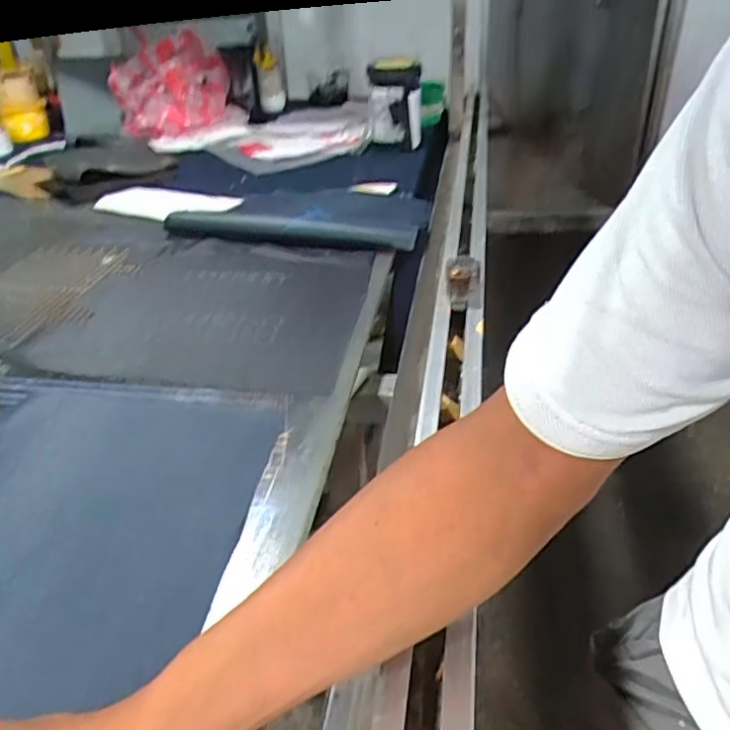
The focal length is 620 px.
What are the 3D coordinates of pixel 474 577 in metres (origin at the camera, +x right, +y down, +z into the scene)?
(0.053, 0.103, 0.299)

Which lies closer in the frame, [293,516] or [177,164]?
[293,516]

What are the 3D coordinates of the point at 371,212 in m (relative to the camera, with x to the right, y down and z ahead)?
(0.010, -0.237, 0.958)

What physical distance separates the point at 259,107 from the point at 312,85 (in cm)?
13.8

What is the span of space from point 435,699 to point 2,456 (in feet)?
1.34

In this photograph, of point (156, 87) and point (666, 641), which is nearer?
point (666, 641)

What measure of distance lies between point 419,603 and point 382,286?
1.895ft

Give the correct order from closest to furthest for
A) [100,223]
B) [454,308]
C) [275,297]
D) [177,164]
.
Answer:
[454,308], [275,297], [100,223], [177,164]

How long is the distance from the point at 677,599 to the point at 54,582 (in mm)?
495

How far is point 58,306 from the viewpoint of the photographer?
0.74 m

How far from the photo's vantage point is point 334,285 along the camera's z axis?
77.9 cm

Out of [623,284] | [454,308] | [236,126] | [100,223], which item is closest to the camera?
[623,284]

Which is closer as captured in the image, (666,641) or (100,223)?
(666,641)

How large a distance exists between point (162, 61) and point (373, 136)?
42.9 centimetres

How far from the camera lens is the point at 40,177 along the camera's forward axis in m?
1.08

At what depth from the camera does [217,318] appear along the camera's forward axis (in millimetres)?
723

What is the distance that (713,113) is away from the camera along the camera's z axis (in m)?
0.20

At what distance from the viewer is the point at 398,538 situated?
0.919 feet

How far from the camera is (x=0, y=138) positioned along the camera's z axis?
48.90 inches

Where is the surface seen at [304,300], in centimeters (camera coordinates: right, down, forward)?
(-7.6, -8.1, 77.0)

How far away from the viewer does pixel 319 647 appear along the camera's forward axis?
0.909 feet

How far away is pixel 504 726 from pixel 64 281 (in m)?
1.05

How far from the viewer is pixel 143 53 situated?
115.8 centimetres
